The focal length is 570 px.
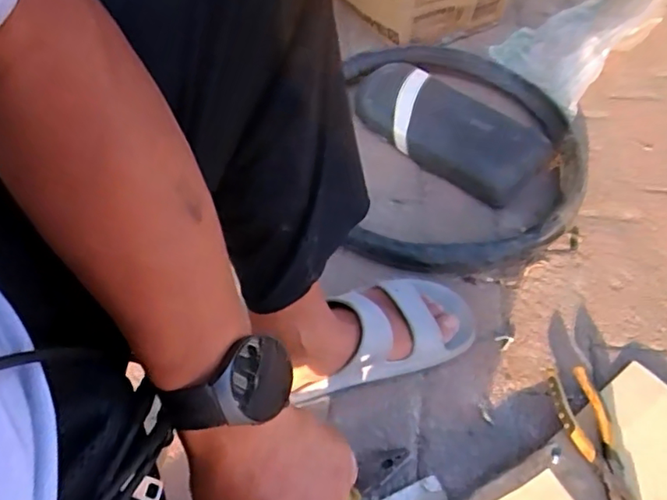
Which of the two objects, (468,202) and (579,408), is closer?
(579,408)

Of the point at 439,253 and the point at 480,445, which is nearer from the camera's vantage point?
the point at 480,445

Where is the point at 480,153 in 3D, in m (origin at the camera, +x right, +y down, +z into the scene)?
(0.204, -0.135, 0.799)

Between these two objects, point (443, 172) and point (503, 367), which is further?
point (443, 172)

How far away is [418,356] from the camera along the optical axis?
0.64 metres

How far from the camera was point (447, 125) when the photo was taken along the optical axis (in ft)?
2.71

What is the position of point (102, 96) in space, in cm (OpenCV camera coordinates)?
(-9.6, -6.4, 23.8)

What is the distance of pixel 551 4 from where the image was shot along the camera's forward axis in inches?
41.59

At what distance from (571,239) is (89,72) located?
67.9 centimetres

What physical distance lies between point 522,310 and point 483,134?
262mm

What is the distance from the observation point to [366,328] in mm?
607

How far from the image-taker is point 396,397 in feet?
2.14

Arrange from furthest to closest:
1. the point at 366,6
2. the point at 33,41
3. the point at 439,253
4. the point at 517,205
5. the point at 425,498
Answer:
the point at 366,6 → the point at 517,205 → the point at 439,253 → the point at 425,498 → the point at 33,41

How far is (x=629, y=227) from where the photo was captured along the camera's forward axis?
2.564 ft

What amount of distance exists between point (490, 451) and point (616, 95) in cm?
63.5

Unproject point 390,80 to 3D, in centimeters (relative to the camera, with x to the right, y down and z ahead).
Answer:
(8.7, -25.9, 87.6)

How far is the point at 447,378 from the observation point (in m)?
0.67

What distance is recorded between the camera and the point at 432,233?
75.2cm

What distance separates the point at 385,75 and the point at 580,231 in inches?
14.58

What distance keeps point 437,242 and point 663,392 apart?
0.30 m

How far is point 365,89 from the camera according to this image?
35.21 inches

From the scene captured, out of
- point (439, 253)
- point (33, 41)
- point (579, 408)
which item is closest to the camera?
point (33, 41)

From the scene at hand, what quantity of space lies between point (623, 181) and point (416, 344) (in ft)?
1.44
